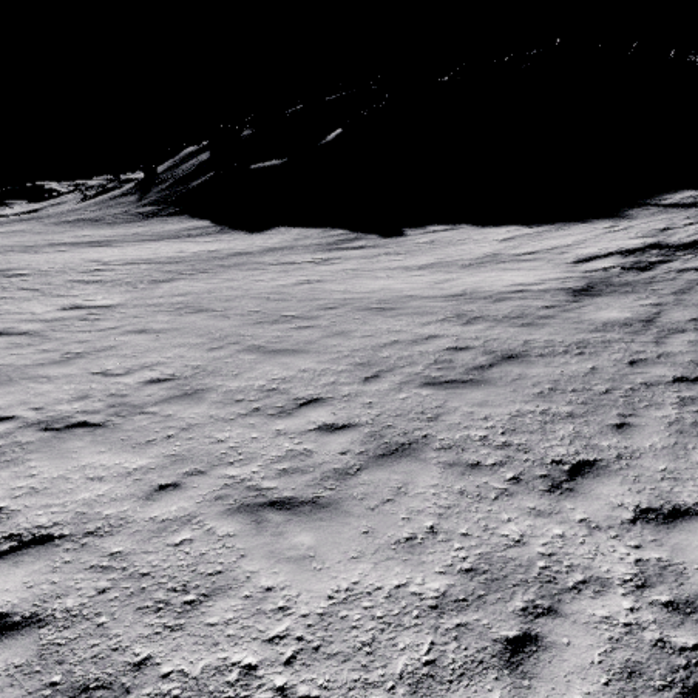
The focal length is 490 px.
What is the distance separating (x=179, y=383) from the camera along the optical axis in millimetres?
9158

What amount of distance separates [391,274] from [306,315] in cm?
679

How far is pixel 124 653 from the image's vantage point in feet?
11.4

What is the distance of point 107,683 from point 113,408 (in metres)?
5.55

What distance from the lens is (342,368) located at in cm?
945

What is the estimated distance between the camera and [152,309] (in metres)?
15.7

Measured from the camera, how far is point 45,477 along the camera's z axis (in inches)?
241

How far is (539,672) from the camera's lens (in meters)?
3.08

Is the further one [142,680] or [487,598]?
[487,598]

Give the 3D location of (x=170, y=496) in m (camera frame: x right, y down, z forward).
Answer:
(-1.97, 1.65, 5.50)

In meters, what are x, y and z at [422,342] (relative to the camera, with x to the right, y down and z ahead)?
(1.62, -0.12, 10.75)

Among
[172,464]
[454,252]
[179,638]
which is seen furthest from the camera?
[454,252]

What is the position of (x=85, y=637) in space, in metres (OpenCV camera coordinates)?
(-1.97, 2.17, 3.67)

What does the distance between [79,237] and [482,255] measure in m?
38.3

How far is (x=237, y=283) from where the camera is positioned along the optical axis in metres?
19.5

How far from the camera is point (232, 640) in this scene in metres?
3.54

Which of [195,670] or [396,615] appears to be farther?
[396,615]

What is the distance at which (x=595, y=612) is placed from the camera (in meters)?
3.55

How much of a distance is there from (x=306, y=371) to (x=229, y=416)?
7.00 feet

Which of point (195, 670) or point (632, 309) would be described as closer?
point (195, 670)

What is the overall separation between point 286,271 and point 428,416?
15.8 metres

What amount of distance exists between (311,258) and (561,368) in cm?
1799

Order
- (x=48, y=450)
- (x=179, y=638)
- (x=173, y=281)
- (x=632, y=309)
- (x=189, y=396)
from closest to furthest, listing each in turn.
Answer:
1. (x=179, y=638)
2. (x=48, y=450)
3. (x=189, y=396)
4. (x=632, y=309)
5. (x=173, y=281)
